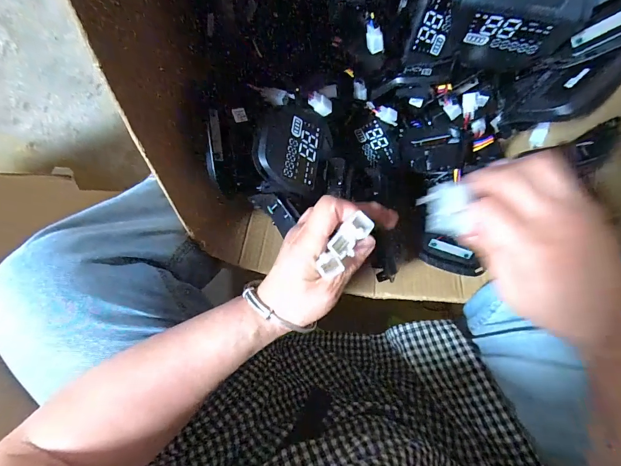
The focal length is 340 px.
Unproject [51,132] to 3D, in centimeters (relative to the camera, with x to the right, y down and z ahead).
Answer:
(-51.4, -19.9, 67.8)

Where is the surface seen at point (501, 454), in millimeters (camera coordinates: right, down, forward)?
(178, 207, 319)

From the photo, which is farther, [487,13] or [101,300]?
[487,13]

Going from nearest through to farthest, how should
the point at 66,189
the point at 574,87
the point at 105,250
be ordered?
the point at 105,250, the point at 574,87, the point at 66,189

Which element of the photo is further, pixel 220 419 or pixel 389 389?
pixel 389 389

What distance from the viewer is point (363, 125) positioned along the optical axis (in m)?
0.506

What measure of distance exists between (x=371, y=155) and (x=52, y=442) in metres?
0.453

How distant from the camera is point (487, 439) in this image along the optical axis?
324 mm

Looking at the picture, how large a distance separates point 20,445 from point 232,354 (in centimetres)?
14.3

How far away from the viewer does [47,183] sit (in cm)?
36.7

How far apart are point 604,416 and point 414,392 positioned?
0.589 ft

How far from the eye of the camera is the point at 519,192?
0.677 ft

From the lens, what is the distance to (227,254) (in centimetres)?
41.7

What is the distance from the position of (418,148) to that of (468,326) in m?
0.243

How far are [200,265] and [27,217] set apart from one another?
6.82 inches

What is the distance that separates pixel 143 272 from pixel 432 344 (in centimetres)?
31.1

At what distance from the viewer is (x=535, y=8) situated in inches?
12.66

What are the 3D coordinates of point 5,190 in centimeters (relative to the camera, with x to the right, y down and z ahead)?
(-28.4, -3.9, 31.8)

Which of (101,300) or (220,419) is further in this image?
(220,419)

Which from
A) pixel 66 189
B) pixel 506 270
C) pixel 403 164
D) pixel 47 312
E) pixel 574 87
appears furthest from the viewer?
pixel 403 164

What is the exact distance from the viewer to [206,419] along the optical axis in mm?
319

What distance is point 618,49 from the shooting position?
322 mm

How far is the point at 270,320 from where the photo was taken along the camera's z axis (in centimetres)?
27.6
